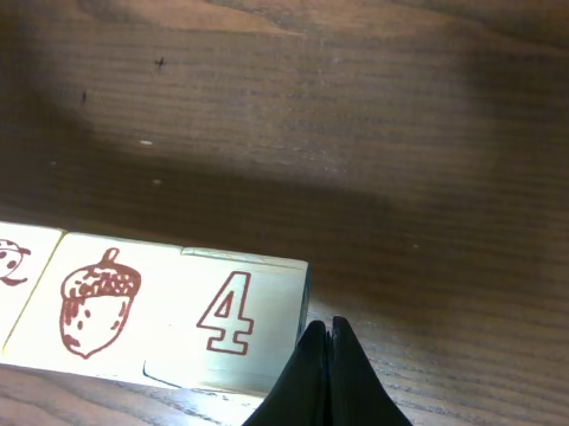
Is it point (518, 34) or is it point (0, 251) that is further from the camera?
point (518, 34)

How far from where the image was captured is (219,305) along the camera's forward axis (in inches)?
3.72

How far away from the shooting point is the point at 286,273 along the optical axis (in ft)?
0.314

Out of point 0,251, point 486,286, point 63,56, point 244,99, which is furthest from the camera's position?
point 63,56

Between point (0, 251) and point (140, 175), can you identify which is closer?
point (0, 251)

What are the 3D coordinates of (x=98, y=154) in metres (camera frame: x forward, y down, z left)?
(0.171, -0.025, 0.079)

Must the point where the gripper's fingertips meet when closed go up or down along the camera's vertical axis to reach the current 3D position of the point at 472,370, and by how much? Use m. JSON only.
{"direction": "down", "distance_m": 0.021}

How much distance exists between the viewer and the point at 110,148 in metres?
0.170

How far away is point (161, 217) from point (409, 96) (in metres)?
0.110

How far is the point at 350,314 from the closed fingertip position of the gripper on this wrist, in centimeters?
4.8

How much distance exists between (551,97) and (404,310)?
95mm

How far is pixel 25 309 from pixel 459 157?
0.462ft

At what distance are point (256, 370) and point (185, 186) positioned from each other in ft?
0.306

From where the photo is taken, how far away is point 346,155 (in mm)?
147

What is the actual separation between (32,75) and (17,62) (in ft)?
0.036

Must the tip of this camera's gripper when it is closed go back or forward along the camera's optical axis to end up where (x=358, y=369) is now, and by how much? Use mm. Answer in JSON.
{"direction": "back", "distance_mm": 28}

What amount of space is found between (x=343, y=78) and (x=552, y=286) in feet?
0.356

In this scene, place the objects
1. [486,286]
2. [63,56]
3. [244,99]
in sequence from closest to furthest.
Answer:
[486,286] < [244,99] < [63,56]

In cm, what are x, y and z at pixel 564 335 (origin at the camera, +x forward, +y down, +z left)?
(12.3, 4.2, -9.6)

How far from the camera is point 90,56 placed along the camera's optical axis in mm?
178

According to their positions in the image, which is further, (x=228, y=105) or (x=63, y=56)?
(x=63, y=56)

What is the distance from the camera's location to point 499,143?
134mm

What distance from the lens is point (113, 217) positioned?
6.55 inches

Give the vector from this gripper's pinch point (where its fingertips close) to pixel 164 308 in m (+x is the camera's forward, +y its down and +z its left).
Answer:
(0.001, -0.011, 0.037)

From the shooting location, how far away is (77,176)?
17.2 cm

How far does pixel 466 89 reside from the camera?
13.9cm

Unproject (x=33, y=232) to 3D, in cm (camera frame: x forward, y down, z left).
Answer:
(11.0, 0.5, 6.8)
